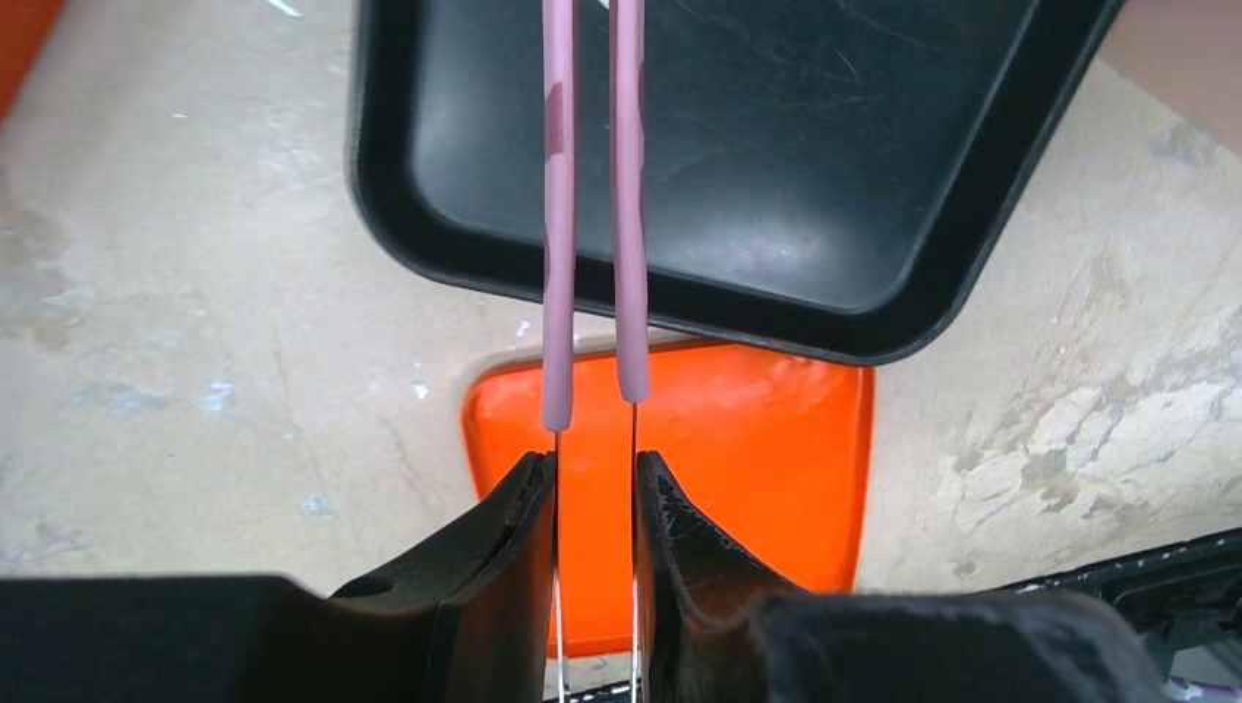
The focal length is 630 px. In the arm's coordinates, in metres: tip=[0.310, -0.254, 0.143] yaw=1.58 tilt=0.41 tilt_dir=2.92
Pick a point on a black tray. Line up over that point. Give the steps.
Black tray: at (851, 116)
Where the gripper would land: (582, 311)
Error right in the picture ~ 0.106 m
Error up in the picture ~ 0.068 m
Picture right, in the arm's axes = (cos(yaw), sin(yaw)) = (cos(1.58), sin(1.58)) = (-0.009, 1.000)
Picture up, in the arm's axes = (-sin(yaw), cos(yaw)) = (-1.000, -0.009)
Move = error right * picture right + error up * picture up = 0.106 * (-0.009, 1.000) + 0.068 * (-1.000, -0.009) = (-0.069, 0.105) m
Goal = tip + move = (0.310, -0.254) + (-0.069, 0.105) = (0.241, -0.149) m
Distance to move = sqrt((-0.069)**2 + 0.105**2) = 0.126 m
Lined up already (within 0.02 m)? 0.126 >= 0.02, so no
